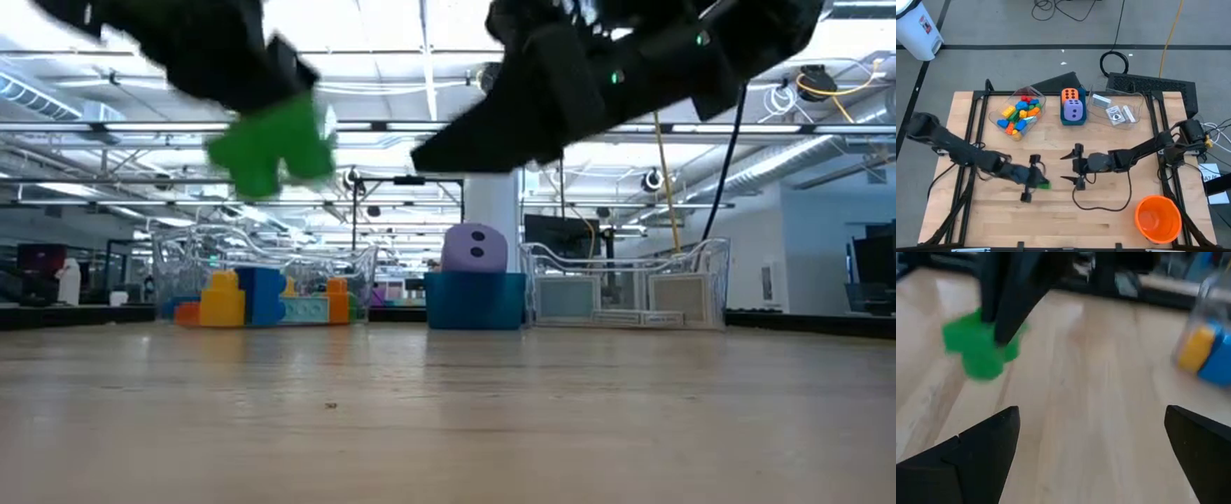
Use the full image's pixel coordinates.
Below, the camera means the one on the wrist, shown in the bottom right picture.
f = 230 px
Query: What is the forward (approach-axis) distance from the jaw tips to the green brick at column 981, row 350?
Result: 4.1 centimeters
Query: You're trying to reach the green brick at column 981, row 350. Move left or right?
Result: left
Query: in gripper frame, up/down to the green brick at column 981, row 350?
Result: up: 2.0 centimeters
